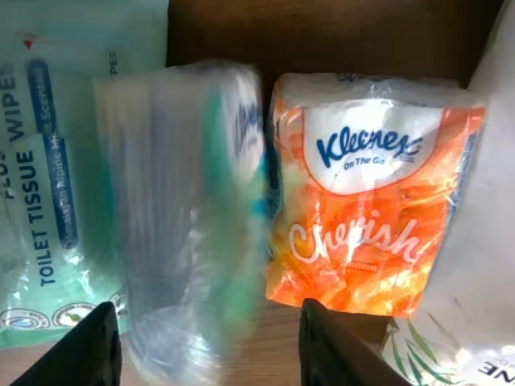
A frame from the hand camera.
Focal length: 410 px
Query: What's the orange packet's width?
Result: 4.8 centimetres
